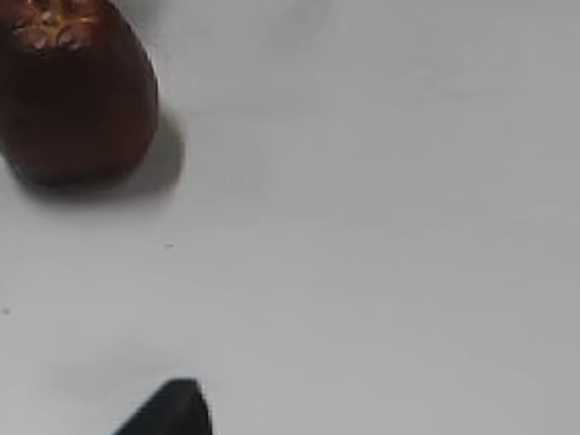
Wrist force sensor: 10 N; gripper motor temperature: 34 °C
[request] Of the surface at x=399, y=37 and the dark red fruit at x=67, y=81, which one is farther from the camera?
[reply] Farther: the surface at x=399, y=37
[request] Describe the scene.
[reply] A shiny, dark reddish-brown rounded object sits at the top left on a pale grey surface, casting a soft shadow. A dark tip, probably part of the gripper, shows at the bottom edge. The rest of the surface is mostly empty, with a few small dark specks.
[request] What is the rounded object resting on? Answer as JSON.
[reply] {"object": "rounded object", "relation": "on", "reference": "pale grey surface"}
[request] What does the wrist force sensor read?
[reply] 10 N
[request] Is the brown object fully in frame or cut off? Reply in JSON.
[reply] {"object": "brown object", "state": "cut off"}
